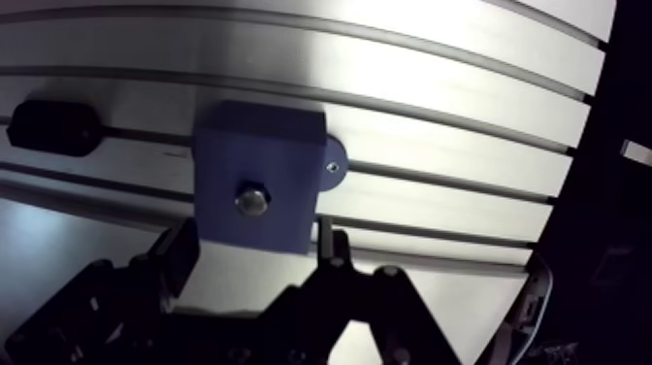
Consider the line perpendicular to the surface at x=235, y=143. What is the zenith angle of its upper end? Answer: roughly 5°
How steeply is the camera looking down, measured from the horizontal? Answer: roughly 64°
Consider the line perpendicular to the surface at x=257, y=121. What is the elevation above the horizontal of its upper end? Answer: roughly 0°
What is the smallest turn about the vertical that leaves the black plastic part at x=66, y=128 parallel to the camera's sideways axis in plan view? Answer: roughly 10°
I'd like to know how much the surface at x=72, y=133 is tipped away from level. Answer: roughly 12°
